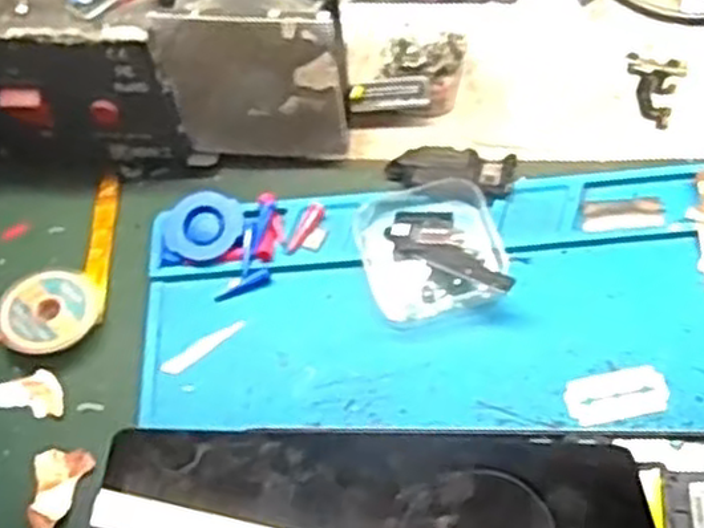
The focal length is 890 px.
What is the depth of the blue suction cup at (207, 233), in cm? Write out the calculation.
Endpoints: (160, 226), (244, 226)
True size ≈ 4.0 cm
Size in pixels = 244 - 160 = 84 px
Distance from the camera = focal length * true size / size in pixels = 890 * 4.0 / 84 = 42.4 cm
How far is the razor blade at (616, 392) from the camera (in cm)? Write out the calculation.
Endpoints: (565, 406), (667, 385)
True size ≈ 4.6 cm
Size in pixels = sqrt((667 - 565)^2 + (406 - 385)^2) = 104 px
Distance from the camera = focal length * true size / size in pixels = 890 * 4.6 / 104 = 39.4 cm
